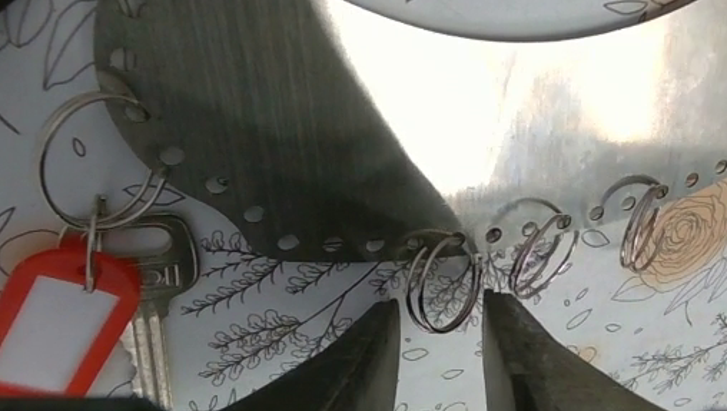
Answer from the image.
Prompt: Tell me whether the surface at [401, 353] is closer to the camera than the surface at [252, 59]. Write 1 for yes and 0 for no.
Response: 0

Prompt: need distance the surface at [401, 353] to the surface at [415, 239]
[cm] Answer in a sentence.
Response: The direct distance between the surface at [401, 353] and the surface at [415, 239] works out to 3.5 cm.

Prompt: distance from camera to the surface at [461, 271]? [cm] Answer in a sentence.
Response: In this image, the depth of the surface at [461, 271] is roughly 15.1 cm.

Prompt: Which one is farther, camera-wise: the surface at [116, 75] or the surface at [515, 390]? Answer in a sentence.
Response: Checking the surface at [116, 75] against the surface at [515, 390], the farther from the camera turns out to be the surface at [116, 75].

